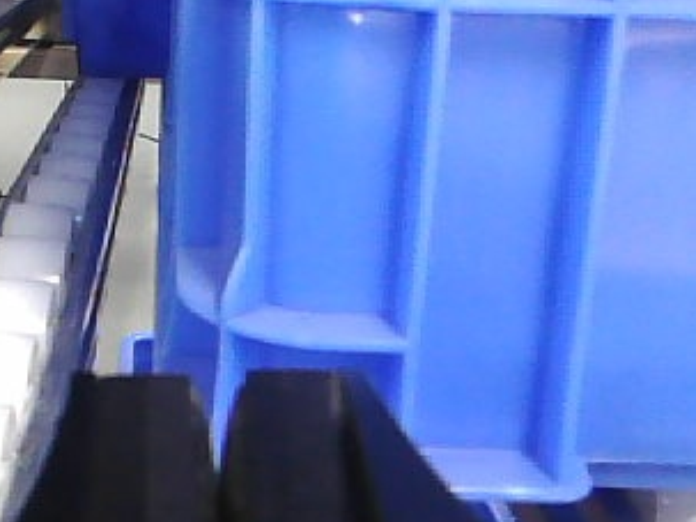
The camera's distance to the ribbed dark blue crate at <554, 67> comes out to 20.1 cm.
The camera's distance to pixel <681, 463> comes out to 24.1 cm.
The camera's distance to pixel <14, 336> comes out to 29.8 cm.
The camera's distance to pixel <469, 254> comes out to 21.3 cm.
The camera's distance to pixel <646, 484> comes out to 25.1 cm.
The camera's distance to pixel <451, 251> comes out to 21.2 cm.
